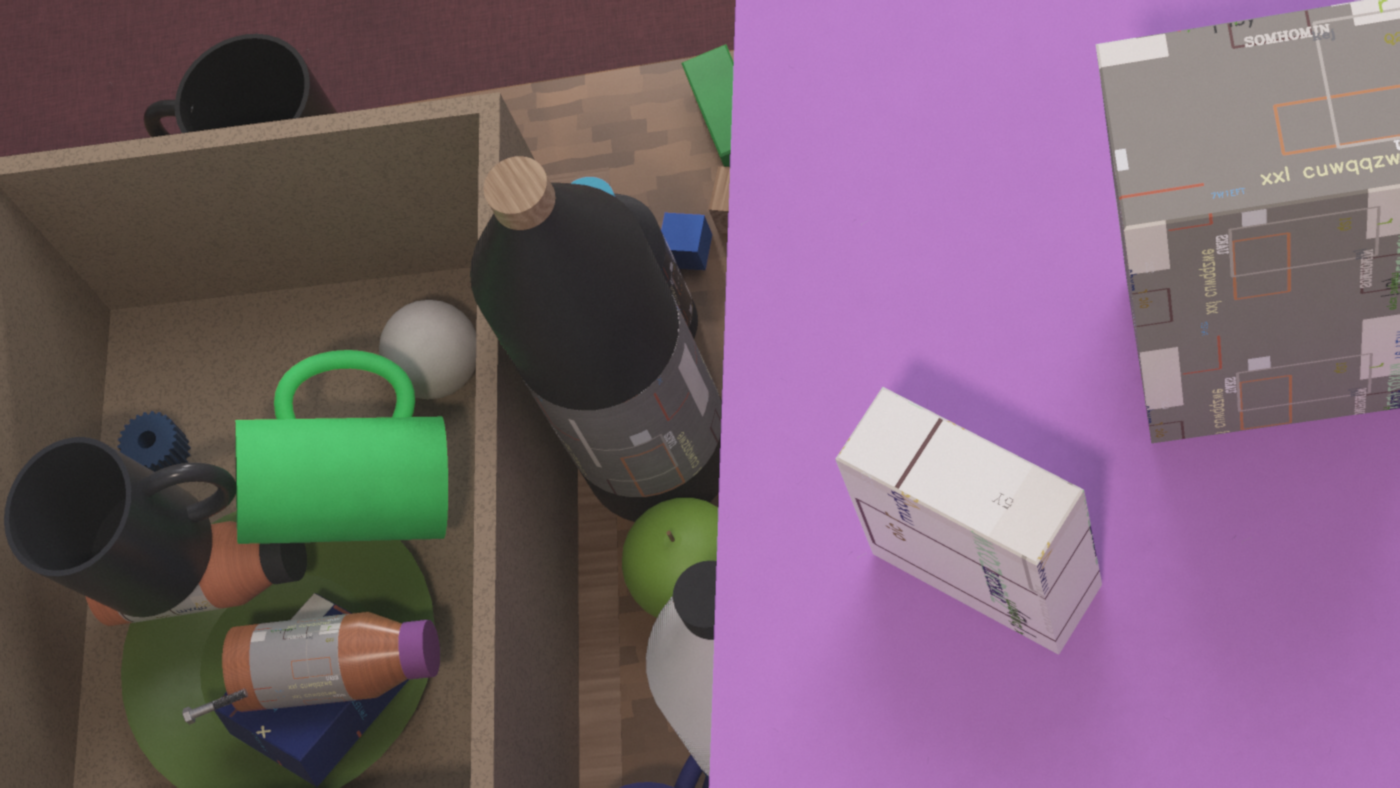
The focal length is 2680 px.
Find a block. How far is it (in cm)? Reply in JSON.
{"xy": [688, 239], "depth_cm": 153.2}
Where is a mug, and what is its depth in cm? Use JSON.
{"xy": [341, 467], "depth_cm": 140.1}
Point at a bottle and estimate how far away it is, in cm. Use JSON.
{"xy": [326, 659], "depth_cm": 138.6}
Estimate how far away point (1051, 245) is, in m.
0.922
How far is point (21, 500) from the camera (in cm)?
140.0
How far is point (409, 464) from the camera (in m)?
1.407
